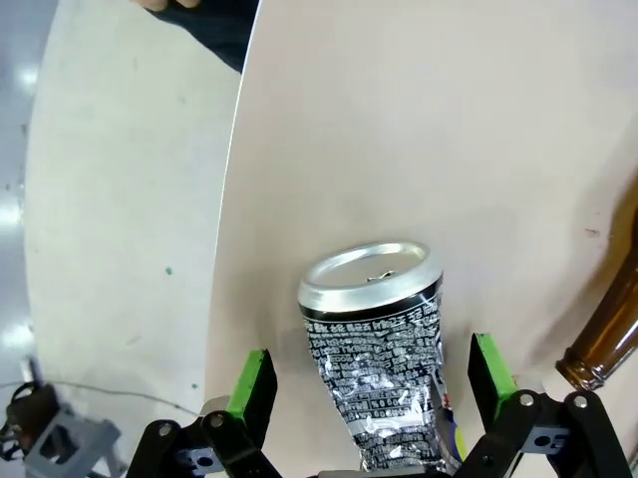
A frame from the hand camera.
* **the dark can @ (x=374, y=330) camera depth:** 10.7 cm
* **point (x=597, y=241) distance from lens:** 14.1 cm
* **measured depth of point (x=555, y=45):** 12.0 cm
